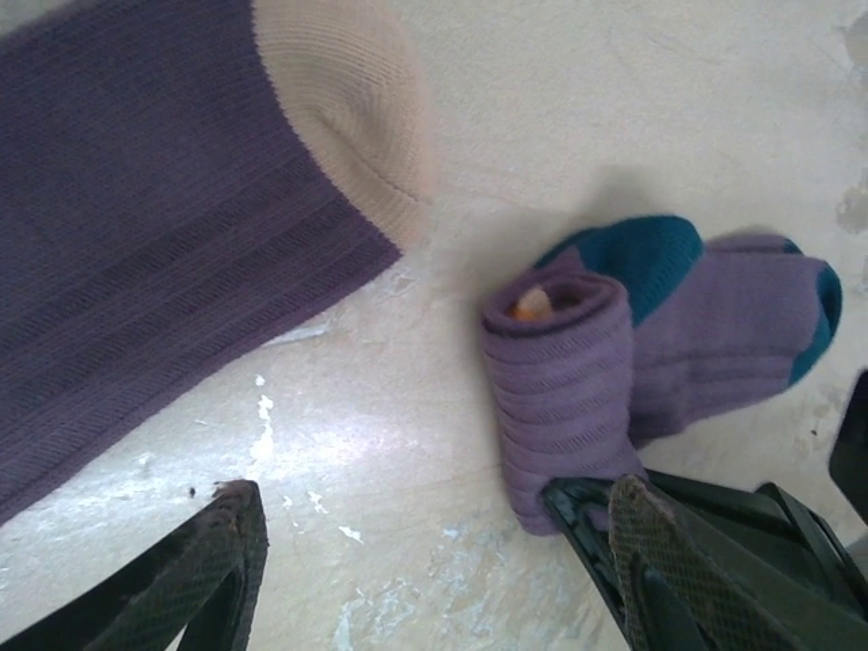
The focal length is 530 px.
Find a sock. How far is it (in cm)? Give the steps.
Pixel: (559, 365)
Edge pixels: (498, 408), (629, 389)
Span in the image = sqrt((629 - 498)**2 + (408 - 389)**2) = 132 px
Actual span ~ 4.3 cm
Distance = focal length * actual span / span in the image = 530 * 4.3 / 132 = 17.3 cm
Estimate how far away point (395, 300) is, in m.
0.163
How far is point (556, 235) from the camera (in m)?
0.189
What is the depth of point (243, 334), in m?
0.132
